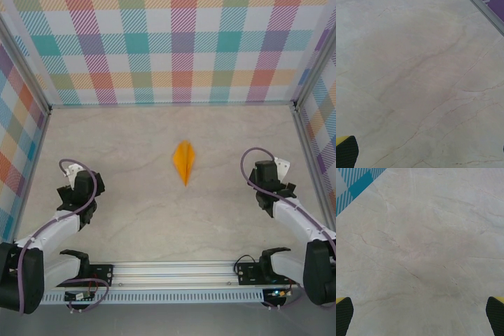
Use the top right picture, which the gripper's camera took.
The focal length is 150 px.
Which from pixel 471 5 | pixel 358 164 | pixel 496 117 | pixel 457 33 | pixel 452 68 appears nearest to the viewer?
pixel 358 164

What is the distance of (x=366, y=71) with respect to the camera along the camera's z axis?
20.3cm

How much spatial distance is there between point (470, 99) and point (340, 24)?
0.220 m

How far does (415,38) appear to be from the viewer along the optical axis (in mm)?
227

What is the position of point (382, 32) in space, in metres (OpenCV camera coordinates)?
(-0.055, -0.077, 0.230)

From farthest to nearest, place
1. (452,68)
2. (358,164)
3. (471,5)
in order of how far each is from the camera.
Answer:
(471,5) → (452,68) → (358,164)

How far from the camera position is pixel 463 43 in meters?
0.224

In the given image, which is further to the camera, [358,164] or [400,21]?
[400,21]

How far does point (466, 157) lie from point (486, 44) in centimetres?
16.3

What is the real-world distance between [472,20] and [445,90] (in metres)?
0.135

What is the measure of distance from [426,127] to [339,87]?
4.69 inches

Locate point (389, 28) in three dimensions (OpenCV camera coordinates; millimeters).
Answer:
(-46, -84, 233)

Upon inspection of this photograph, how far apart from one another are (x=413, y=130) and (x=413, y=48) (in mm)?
114

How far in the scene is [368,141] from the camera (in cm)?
16.8

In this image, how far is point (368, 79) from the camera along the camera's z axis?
0.650ft

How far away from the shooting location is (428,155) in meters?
0.163

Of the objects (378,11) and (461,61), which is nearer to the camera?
(461,61)

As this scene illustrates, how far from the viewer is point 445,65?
0.209m

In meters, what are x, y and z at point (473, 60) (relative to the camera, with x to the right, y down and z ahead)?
(0.076, -0.033, 0.212)

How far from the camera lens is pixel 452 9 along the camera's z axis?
25.3cm

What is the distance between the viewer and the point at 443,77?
201mm

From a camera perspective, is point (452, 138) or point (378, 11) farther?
point (378, 11)

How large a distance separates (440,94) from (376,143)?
9.3cm
